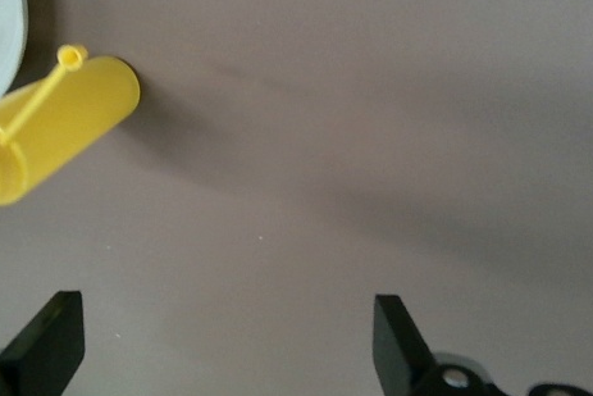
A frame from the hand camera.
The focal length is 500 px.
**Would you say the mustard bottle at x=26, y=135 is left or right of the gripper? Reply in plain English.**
From the hand's current position, the mustard bottle at x=26, y=135 is to the left.

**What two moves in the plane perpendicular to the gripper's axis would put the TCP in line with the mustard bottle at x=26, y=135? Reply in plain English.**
To line the gripper up with the mustard bottle at x=26, y=135 in its own frame, it should move 103mm left and 46mm up.

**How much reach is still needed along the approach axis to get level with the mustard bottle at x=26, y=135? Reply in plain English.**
The gripper's remaining advance to be level with the mustard bottle at x=26, y=135 is 79mm.

